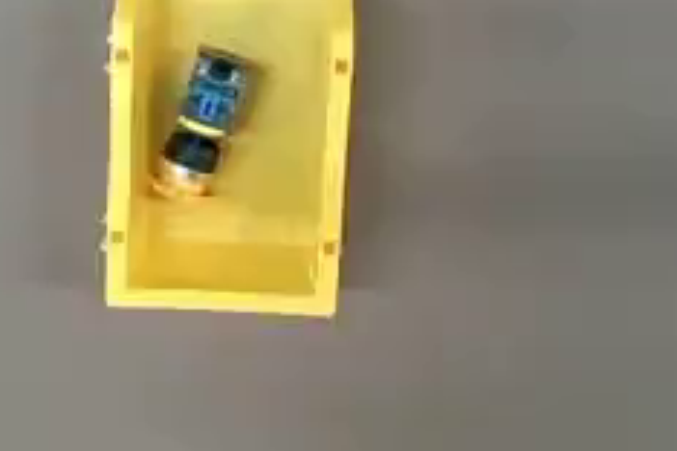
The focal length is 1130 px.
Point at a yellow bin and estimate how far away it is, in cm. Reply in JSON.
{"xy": [247, 247], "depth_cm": 60.8}
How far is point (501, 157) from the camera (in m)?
0.613
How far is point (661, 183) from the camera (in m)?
0.616
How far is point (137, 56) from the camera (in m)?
0.541
